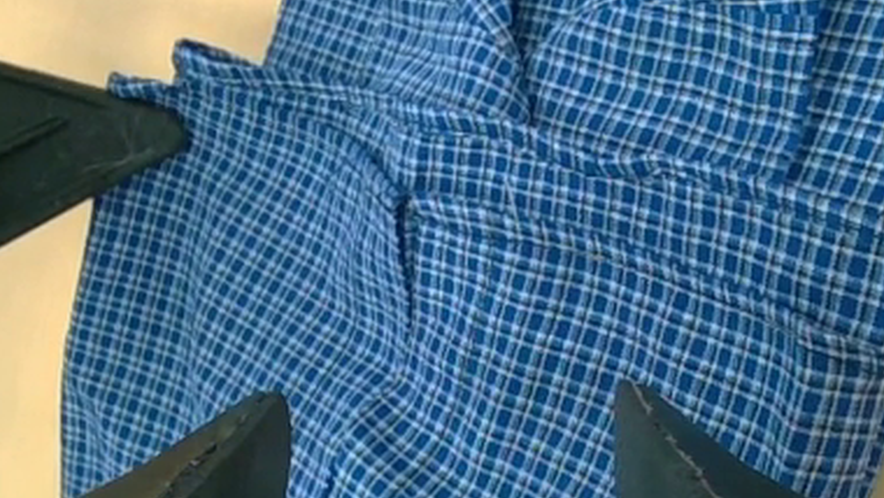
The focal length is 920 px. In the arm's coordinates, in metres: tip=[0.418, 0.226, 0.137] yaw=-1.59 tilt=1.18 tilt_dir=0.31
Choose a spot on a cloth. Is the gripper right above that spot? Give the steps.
Cloth: at (675, 29)
Where the gripper would land: (714, 428)
Gap right in the picture ≈ 0.003 m
Gap up in the picture ≈ 0.101 m
Picture right, in the arm's axes = (cos(yaw), sin(yaw)) = (cos(-1.59), sin(-1.59)) = (-0.019, -1.000)
Picture up, in the arm's axes = (-sin(yaw), cos(yaw)) = (1.000, -0.019)
Move = gap right * picture right + gap up * picture up = 0.003 * (-0.019, -1.000) + 0.101 * (1.000, -0.019) = (0.101, -0.005) m
New position = tip + move = (0.418, 0.226) + (0.101, -0.005) = (0.519, 0.221) m
Length of the move = sqrt(0.101^2 + (-0.005)^2) = 0.101 m
Lined up (within 0.02 m)? 0.101 >= 0.02, so no
